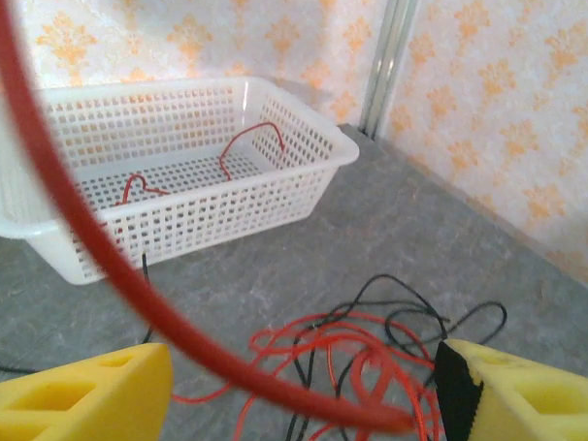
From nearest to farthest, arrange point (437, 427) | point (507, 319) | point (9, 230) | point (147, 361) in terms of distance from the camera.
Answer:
point (147, 361) < point (9, 230) < point (437, 427) < point (507, 319)

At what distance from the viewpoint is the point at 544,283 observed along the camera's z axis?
445 millimetres

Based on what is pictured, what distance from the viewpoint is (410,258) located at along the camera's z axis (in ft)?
1.48

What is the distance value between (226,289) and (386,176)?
329 mm

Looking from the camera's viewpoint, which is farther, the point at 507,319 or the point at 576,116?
the point at 576,116

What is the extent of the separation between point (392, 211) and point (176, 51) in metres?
0.36

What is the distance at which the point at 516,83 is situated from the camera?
20.40 inches

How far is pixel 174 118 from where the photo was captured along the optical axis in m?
0.53

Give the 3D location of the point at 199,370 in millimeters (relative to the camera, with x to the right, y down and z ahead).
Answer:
(-77, 123, 310)

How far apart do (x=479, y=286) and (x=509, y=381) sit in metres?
0.40

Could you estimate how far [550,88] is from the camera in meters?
0.48

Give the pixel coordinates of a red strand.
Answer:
(105, 259)

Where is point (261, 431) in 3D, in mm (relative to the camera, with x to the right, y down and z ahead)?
(-24, 156, 279)

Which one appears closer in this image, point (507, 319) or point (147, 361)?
point (147, 361)

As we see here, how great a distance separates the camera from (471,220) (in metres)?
0.53

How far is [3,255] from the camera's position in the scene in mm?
377

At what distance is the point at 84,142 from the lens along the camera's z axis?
47.9cm

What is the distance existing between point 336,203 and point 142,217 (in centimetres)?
27.5
